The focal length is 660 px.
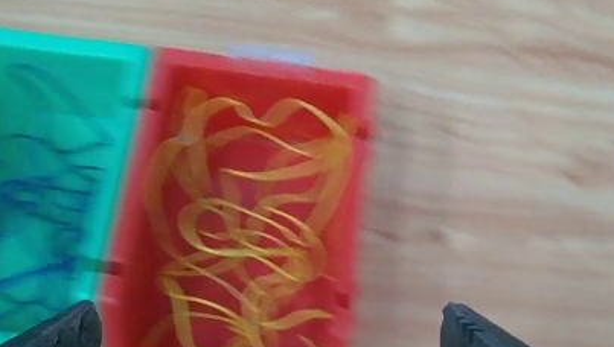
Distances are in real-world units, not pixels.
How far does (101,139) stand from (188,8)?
0.112 metres

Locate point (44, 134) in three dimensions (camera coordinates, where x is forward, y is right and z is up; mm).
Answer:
(419, -167, 24)

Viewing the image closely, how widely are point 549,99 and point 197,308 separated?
0.265 m

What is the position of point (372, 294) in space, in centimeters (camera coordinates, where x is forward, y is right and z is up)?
(38.8, 3.9, -7.3)

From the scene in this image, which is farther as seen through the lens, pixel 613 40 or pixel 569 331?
pixel 613 40

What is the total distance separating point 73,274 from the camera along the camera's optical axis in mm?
383

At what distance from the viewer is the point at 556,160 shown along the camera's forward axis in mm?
423

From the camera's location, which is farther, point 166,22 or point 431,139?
point 166,22

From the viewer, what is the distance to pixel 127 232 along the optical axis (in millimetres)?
317

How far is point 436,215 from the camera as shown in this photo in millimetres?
408

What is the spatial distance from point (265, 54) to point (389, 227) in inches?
5.70

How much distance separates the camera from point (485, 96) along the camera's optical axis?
44.0cm

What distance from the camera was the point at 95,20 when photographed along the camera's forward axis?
0.457m

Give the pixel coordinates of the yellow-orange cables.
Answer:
(244, 239)

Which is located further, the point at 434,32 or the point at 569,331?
the point at 434,32

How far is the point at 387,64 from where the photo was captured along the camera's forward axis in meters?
0.447

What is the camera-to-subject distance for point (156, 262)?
13.77 inches

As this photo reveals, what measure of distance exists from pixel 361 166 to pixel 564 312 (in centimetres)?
16.0
